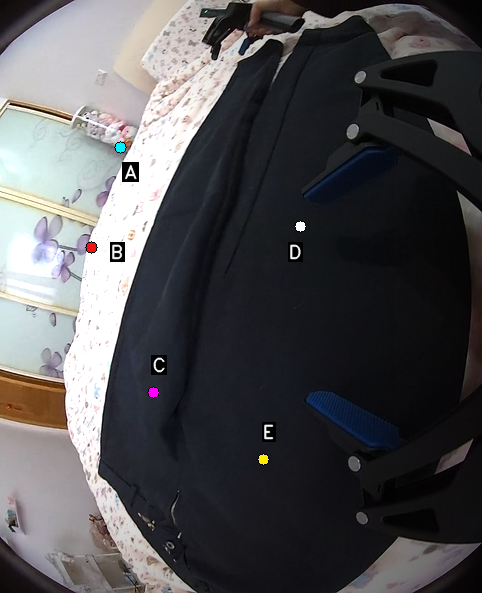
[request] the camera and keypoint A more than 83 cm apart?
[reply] yes
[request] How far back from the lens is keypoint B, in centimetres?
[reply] 97 cm
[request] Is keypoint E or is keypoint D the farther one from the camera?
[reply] keypoint D
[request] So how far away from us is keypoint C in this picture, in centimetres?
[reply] 18 cm
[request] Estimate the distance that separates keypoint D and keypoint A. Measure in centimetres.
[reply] 225 cm
